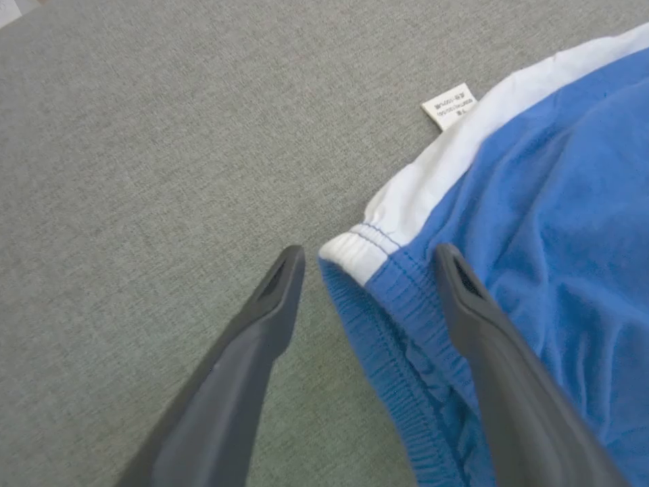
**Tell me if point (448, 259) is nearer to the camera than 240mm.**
yes

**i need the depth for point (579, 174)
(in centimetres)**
10.5

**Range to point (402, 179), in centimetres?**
12.8

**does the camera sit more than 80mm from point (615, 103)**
yes

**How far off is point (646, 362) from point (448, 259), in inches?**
2.5

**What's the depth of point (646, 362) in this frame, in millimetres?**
84

